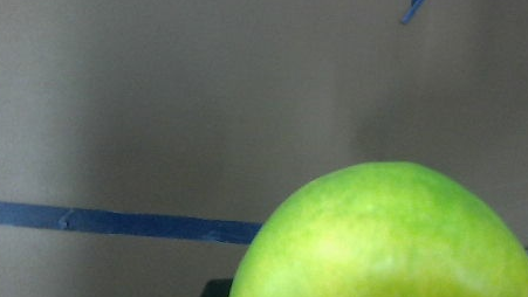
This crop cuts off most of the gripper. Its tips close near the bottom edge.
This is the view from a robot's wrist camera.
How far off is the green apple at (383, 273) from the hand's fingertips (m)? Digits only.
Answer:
0.045
